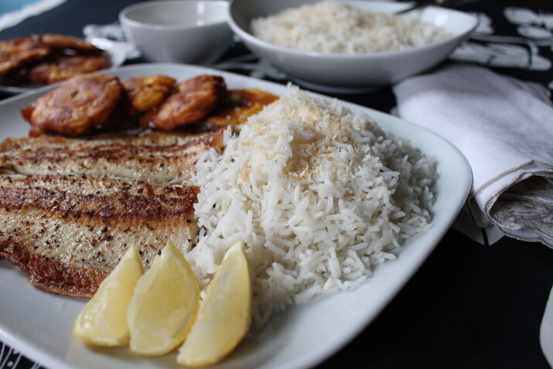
the coconut rice at column 309, row 200 width	13.7 cm
estimated width of the lemon wedge at column 221, row 313	2.2 cm
farther from viewpoint the fried plantain slice at column 75, row 106 vs the lemon wedge at column 221, row 313	The fried plantain slice
